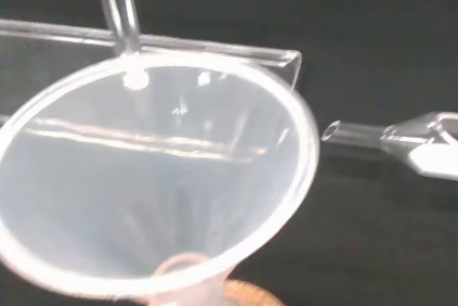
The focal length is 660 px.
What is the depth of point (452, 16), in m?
0.48
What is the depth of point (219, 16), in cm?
48.7
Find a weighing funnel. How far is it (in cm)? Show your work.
Position in the image: (449, 152)
Edges: (414, 170), (423, 115)
Size in the image = √((423 − 414)² + (170 − 115)²) = 56 px
True size ≈ 3.2 cm
Distance = focal length × true size / size in the image = 660 × 3.2 / 56 = 37.7 cm
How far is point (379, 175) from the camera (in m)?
0.38
